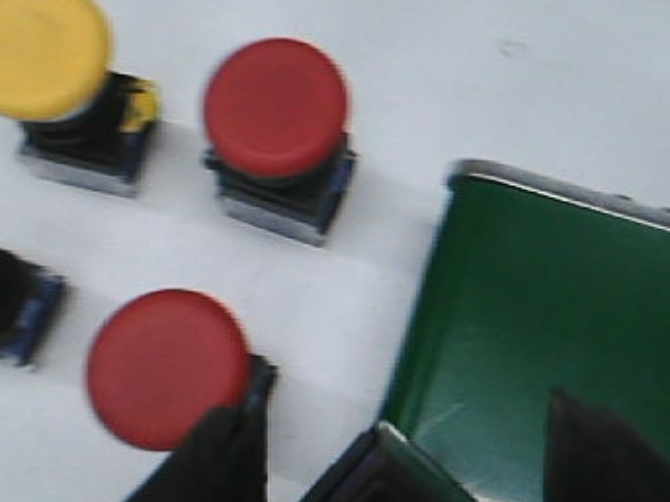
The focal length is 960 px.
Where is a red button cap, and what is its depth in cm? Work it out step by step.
Location: (168, 362)
Endpoints: (98, 413), (233, 317)
Span in the image = √((233 − 98)² + (413 − 317)²) = 166 px
Physical span ≈ 3.8 cm
Distance = focal length × physical span / span in the image = 960 × 3.8 / 166 = 22.0 cm
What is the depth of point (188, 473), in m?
0.103
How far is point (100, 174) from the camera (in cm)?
29.1
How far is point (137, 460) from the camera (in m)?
0.290
